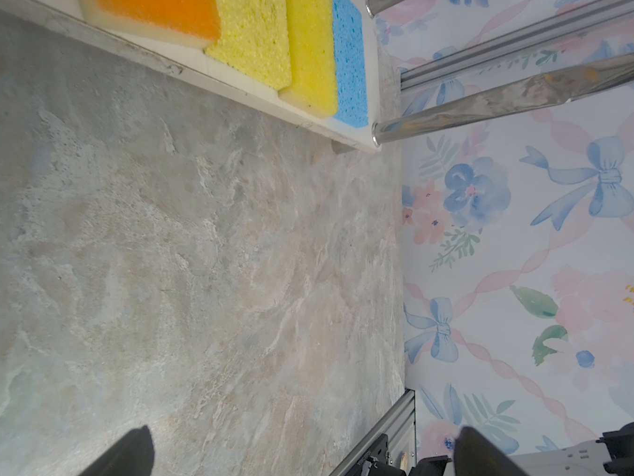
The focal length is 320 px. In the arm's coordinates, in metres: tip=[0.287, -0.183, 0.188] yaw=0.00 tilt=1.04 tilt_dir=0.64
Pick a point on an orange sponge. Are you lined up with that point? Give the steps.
Orange sponge: pixel (157, 6)
Where the gripper would land, going straight down: (69, 364)
Error right in the image ~ 0.002 m
Error up in the image ~ 0.178 m
Image right, in the arm's axes = (cos(yaw), sin(yaw)) = (cos(0.00), sin(0.00)) = (1.000, 0.000)
Image up, in the arm's axes = (-sin(yaw), cos(yaw)) = (0.000, 1.000)
Move = error right * image right + error up * image up = 0.002 * (1.000, 0.000) + 0.178 * (0.000, 1.000) = (0.002, 0.178) m
Target = tip + move = (0.287, -0.183) + (0.002, 0.178) = (0.289, -0.005) m
Length of the move = sqrt(0.002**2 + 0.178**2) = 0.178 m
Lined up (within 0.02 m)? 0.178 >= 0.02, so no
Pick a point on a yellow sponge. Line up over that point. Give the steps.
Yellow sponge: pixel (251, 45)
Where the gripper would land, going straight down: (69, 364)
Error right in the image ~ 0.070 m
Error up in the image ~ 0.200 m
Image right, in the arm's axes = (cos(yaw), sin(yaw)) = (cos(0.00), sin(0.00)) = (1.000, 0.000)
Image up, in the arm's axes = (-sin(yaw), cos(yaw)) = (0.000, 1.000)
Move = error right * image right + error up * image up = 0.070 * (1.000, 0.000) + 0.200 * (0.000, 1.000) = (0.070, 0.200) m
Target = tip + move = (0.287, -0.183) + (0.070, 0.200) = (0.357, 0.017) m
Length of the move = sqrt(0.070**2 + 0.200**2) = 0.212 m
Already lined up (within 0.02 m)? 0.212 >= 0.02, so no
